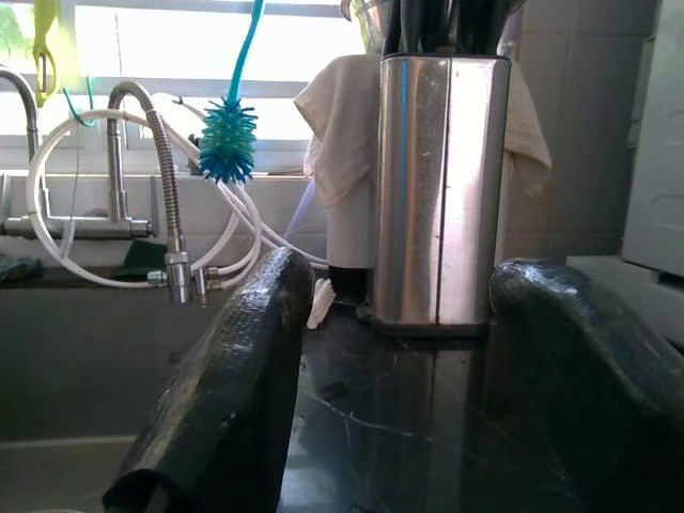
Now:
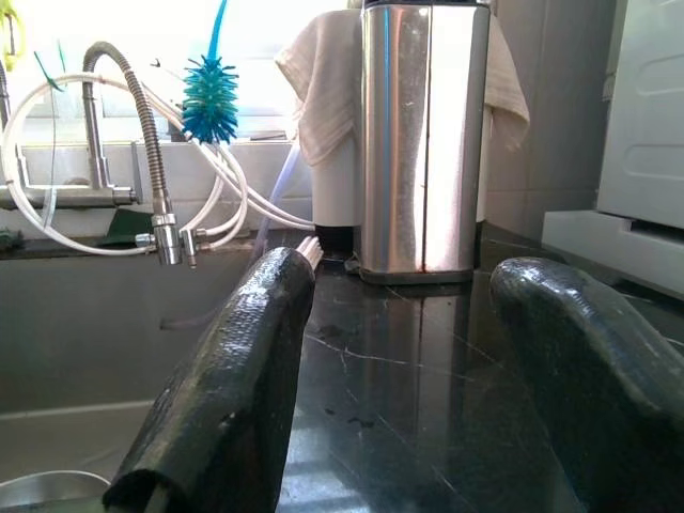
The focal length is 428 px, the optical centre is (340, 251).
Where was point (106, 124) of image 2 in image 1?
[128, 157]
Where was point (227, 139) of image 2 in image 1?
[243, 179]
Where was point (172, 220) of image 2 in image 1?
[185, 259]
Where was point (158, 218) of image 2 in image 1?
[171, 257]
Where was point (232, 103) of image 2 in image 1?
[249, 144]
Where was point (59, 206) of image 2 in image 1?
[77, 237]
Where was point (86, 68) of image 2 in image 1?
[111, 106]
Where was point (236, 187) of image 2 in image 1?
[251, 224]
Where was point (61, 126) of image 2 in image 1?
[85, 160]
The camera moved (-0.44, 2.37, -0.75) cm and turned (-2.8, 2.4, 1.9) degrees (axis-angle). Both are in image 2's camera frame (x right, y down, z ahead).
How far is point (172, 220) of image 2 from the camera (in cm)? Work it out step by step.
Same point in image 1: (185, 259)
Lens distortion: small
With the camera's turn undone = (185, 259) rotated by (2.8, -2.4, -1.9) degrees = (164, 244)
Disparity in y = 244 - 220 = 24 px
Pixels from centre = 244 - 251 = -7 px
Depth = (focal length * move down - pixels from centre * move ahead) / disparity = (428 * 2.37 - (-7) * (-0.75)) / 24 = (1014.36 - 5.25) / 24 = 1009.11 / 24 = 42.0 cm
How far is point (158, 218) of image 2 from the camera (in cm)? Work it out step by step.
Same point in image 1: (171, 257)
Lens distortion: small
With the camera's turn undone = (171, 257) rotated by (2.8, -2.4, -1.9) degrees = (150, 242)
Disparity in y = 242 - 218 = 24 px
Pixels from centre = 242 - 251 = -9 px
Depth = (focal length * move down - pixels from centre * move ahead) / disparity = (428 * 2.37 - (-9) * (-0.75)) / 24 = (1014.36 - 6.75) / 24 = 1007.61 / 24 = 42.0 cm
